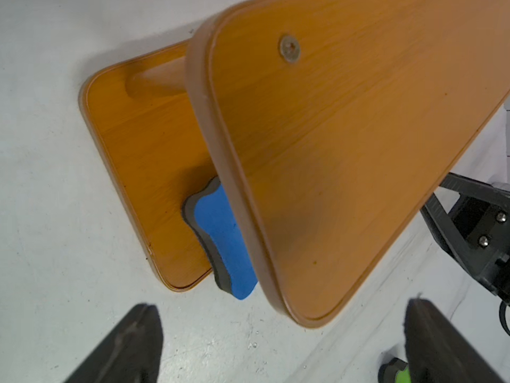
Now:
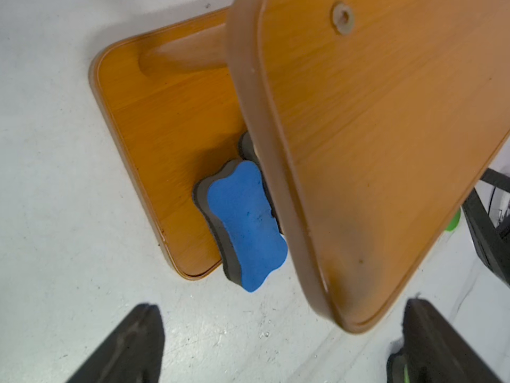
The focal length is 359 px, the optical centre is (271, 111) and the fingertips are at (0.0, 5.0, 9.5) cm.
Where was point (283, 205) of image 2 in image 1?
[239, 214]
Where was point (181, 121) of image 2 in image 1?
[166, 140]
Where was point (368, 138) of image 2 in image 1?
[318, 153]
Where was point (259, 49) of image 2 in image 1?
[210, 79]
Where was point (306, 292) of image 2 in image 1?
[266, 292]
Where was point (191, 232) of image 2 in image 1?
[178, 246]
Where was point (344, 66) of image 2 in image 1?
[292, 90]
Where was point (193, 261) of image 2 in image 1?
[180, 273]
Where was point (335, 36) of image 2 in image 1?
[282, 64]
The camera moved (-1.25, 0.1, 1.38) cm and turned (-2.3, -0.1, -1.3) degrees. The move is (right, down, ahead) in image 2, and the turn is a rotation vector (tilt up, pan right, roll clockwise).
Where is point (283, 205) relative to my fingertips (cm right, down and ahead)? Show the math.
Same point in image 1: (239, 214)
Lens distortion: small
With the camera's turn undone = (239, 214) rotated by (2.3, 0.1, 1.3) degrees = (238, 198)
Shift in x = 238 − 283 = -45 px
Pixels from centre = 238 − 271 = -33 px
Depth = (focal length × move right − pixels from centre × move ahead) ÷ shift = (359 × (-1.25) − (-33) × 1.38) ÷ (-45) = (-448.75 − (-45.54)) ÷ (-45) = -403.21 ÷ (-45) = 9.0 cm
Right of the camera ≈ 0.3 cm
Down from the camera ≈ 2.2 cm
Offset = (right, down, depth) − fingertips = (0.3, 2.2, 9.0) − (0.0, 5.0, 9.5) = (0.3, -2.8, -0.5) cm
Would the fingertips close on that exact spot? no
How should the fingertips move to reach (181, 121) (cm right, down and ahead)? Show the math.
Same point in image 1: (166, 140)
Lens distortion: small
With the camera's turn undone = (166, 140) rotated by (2.3, 0.1, 1.3) degrees = (166, 123)
Shift in x = 166 − 181 = -15 px
Pixels from centre = 166 − 271 = -105 px
Depth = (focal length × move right − pixels from centre × move ahead) ÷ shift = (359 × (-1.25) − (-105) × 1.38) ÷ (-15) = (-448.75 − (-144.9)) ÷ (-15) = -303.85 ÷ (-15) = 20.3 cm
Right of the camera = (x − centre x) × depth ÷ focal length = (181 − 271) × 20.3 ÷ 359 = -5.1 cm
Down from the camera = (y − centre y) × depth ÷ focal length = (121 − 111) × 20.3 ÷ 359 = 0.6 cm
Offset = (right, down, depth) − fingertips = (-5.1, 0.6, 20.3) − (0.0, 5.0, 9.5) = (-5.1, -4.4, 10.8) cm
Would the fingertips close on that exact spot? no
